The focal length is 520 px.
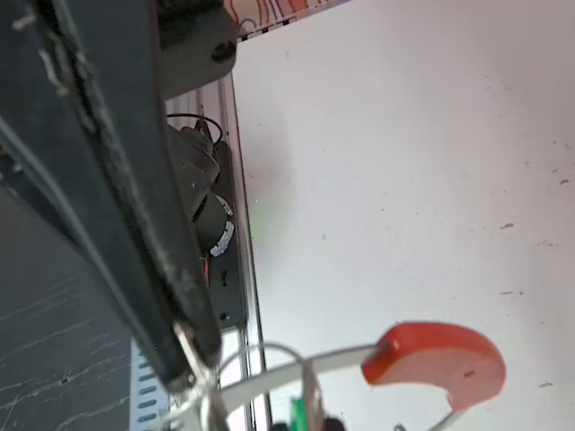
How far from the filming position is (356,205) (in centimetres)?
51.3

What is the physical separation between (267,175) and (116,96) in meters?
0.48

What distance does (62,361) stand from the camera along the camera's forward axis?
53.5 cm

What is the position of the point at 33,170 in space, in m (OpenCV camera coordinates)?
(-0.039, -0.007, 0.080)

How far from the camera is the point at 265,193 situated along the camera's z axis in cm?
55.1

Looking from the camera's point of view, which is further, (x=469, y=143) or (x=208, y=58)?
(x=469, y=143)

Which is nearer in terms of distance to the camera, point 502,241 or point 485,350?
point 485,350

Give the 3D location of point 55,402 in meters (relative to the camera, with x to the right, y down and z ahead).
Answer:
(-0.218, 0.162, 0.519)

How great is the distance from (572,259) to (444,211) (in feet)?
0.36

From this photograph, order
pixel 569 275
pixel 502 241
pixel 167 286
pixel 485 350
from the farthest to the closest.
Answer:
1. pixel 502 241
2. pixel 569 275
3. pixel 485 350
4. pixel 167 286

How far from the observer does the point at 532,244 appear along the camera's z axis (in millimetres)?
446

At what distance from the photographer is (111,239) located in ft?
0.27

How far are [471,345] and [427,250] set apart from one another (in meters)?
0.34

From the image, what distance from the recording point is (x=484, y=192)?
0.48 meters

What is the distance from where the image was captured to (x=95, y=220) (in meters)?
0.08

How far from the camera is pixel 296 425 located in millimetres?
90

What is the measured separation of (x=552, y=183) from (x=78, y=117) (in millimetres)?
467
